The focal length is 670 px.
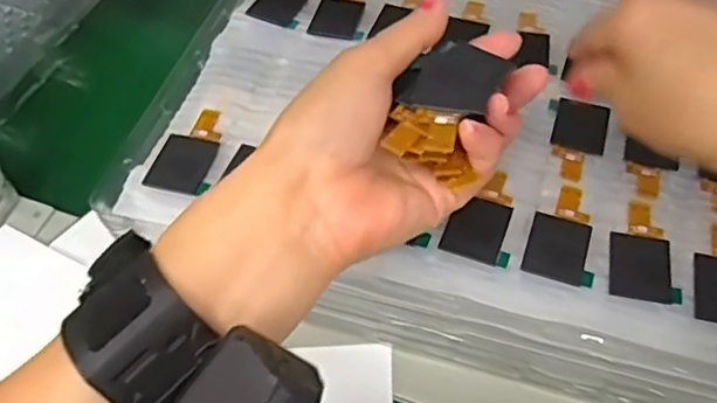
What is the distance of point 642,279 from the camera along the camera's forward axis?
293mm

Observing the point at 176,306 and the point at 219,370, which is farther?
the point at 176,306

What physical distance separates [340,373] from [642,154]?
19.5cm

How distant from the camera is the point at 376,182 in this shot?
0.807 feet

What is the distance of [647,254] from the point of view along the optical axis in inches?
11.79

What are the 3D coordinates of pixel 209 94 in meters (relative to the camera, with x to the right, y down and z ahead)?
(-0.081, -0.060, 0.380)

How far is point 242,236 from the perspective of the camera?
0.751ft

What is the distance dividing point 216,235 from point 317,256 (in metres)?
0.034

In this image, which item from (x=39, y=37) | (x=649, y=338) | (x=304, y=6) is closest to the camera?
(x=649, y=338)

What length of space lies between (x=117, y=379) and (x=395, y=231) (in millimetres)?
100

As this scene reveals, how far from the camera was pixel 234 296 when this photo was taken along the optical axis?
227 mm

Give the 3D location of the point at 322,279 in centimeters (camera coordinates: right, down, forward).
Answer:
(-1.2, 2.7, 23.9)

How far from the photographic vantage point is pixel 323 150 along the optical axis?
23.3 cm

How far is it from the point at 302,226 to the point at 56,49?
0.358m

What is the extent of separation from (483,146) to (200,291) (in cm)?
11.0

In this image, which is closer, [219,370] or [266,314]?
[219,370]

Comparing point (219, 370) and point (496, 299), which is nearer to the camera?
point (219, 370)

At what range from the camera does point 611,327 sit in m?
0.290

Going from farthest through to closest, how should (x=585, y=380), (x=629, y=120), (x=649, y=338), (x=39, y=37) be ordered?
(x=39, y=37) > (x=585, y=380) > (x=649, y=338) > (x=629, y=120)

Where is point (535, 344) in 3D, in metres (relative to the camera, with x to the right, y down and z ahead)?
(0.082, 0.066, 0.306)

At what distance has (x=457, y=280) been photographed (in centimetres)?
30.9

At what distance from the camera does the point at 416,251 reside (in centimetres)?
31.7

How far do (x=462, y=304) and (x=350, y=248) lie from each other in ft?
0.304
